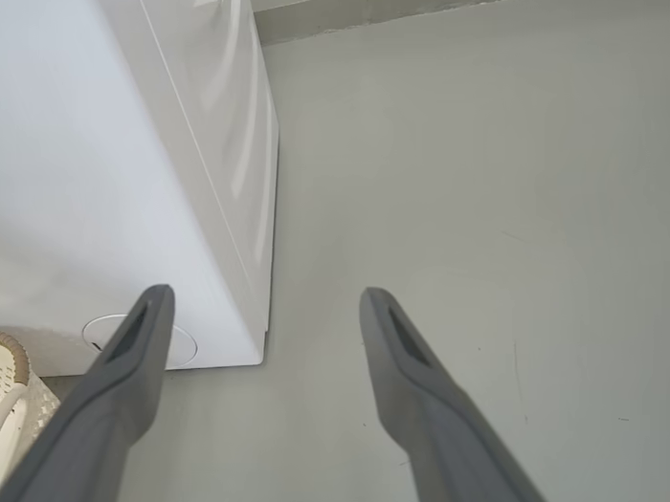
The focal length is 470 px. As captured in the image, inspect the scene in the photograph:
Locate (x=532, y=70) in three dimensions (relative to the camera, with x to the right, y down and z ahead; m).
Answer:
(0.274, -0.254, 0.692)

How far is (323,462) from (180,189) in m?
0.27

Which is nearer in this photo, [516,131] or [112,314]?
[112,314]

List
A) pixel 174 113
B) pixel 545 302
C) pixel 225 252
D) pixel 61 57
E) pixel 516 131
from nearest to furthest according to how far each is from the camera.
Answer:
pixel 61 57
pixel 174 113
pixel 225 252
pixel 545 302
pixel 516 131

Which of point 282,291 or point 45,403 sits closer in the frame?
point 45,403

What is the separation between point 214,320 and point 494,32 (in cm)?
65.9

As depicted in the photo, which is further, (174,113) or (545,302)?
(545,302)

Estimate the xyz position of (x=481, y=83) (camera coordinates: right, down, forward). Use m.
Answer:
(0.205, -0.237, 0.690)

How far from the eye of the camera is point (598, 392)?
42.1 centimetres

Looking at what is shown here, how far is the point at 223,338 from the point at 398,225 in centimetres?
24.6

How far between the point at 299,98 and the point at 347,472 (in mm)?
548

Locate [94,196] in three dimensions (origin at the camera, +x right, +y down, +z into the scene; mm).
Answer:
(-147, -33, 269)

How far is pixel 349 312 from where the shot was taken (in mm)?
491

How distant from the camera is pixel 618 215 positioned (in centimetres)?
52.0

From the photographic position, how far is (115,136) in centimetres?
23.7

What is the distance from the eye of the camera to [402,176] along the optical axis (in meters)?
0.60

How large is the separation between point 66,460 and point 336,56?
2.738ft

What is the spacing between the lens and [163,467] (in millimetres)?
419

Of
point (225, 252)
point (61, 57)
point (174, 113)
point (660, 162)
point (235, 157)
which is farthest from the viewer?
point (660, 162)

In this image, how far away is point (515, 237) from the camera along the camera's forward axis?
520 millimetres

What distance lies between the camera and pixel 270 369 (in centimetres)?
46.2

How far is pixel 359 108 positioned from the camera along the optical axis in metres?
0.70

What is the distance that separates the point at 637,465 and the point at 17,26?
0.49 metres
